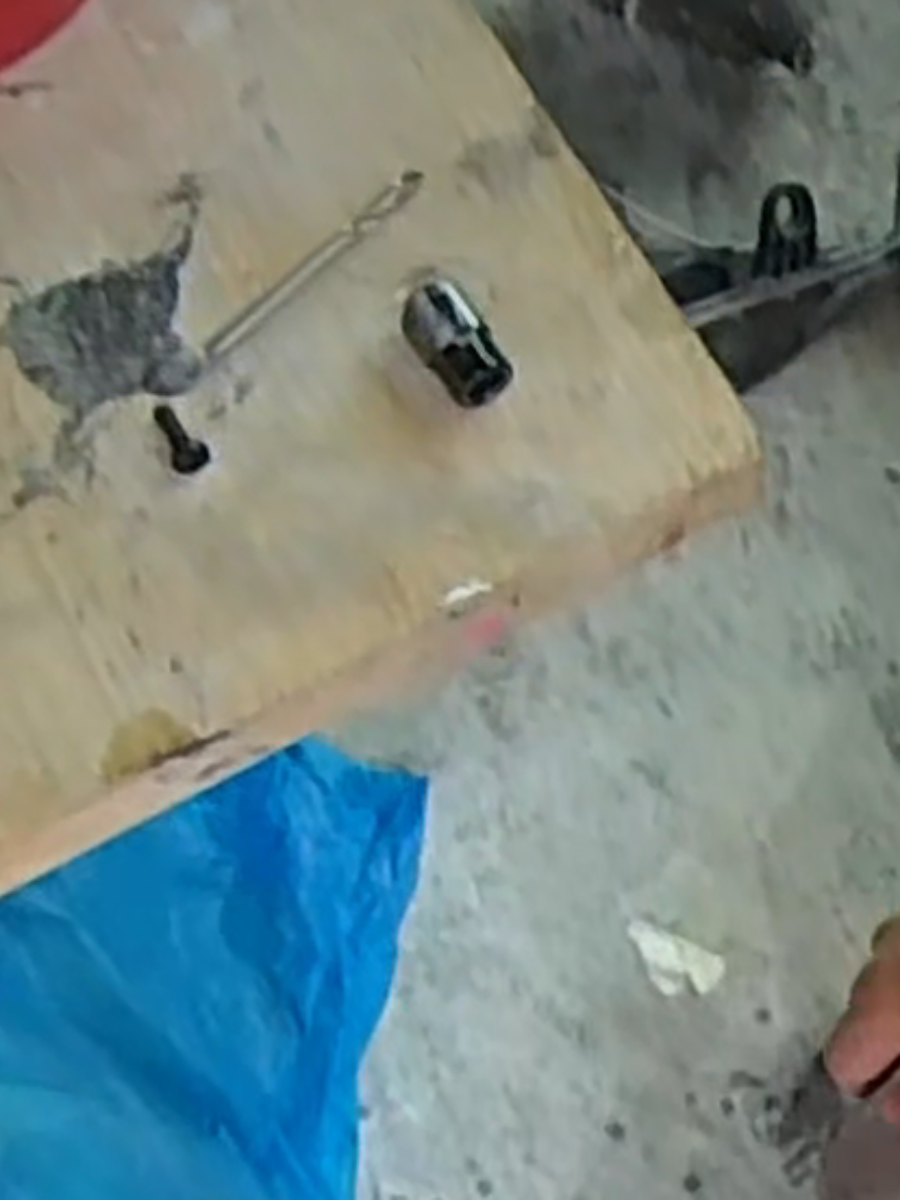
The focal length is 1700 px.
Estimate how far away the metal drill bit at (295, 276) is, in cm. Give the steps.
Opposite edges: (161, 396), (421, 173)
True size ≈ 5.2 cm
Size in pixels = sqrt((421 - 161)^2 + (396 - 173)^2) = 343 px
Distance from the camera = focal length * true size / size in pixels = 1700 * 5.2 / 343 = 25.8 cm
